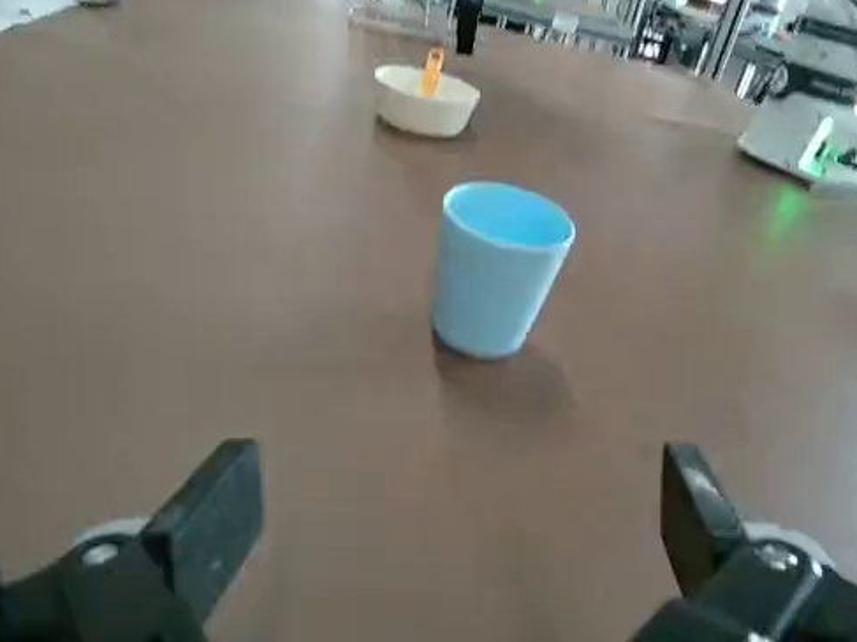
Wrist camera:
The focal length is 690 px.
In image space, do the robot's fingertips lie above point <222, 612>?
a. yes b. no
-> a.
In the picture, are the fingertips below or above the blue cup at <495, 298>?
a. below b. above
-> a.
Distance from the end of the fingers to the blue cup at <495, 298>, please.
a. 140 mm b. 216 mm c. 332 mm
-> b.
